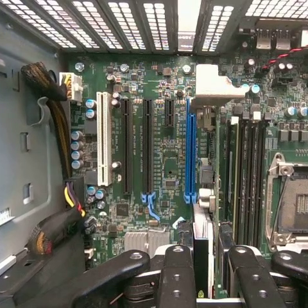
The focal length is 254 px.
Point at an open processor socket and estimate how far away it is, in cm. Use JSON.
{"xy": [302, 199], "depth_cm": 25.5}
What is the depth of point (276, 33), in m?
0.224
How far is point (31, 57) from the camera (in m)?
0.188
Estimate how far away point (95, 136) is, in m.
0.241
